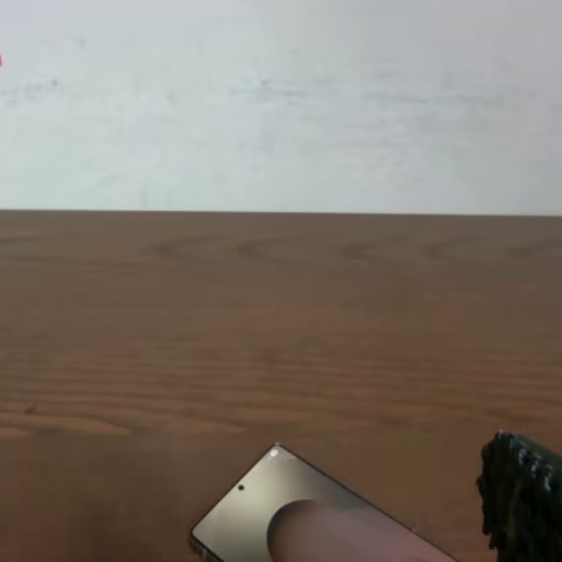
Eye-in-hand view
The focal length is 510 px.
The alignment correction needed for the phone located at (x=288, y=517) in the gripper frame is 25 mm to the right and 153 mm down.
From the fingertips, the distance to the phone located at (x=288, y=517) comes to 191 mm.
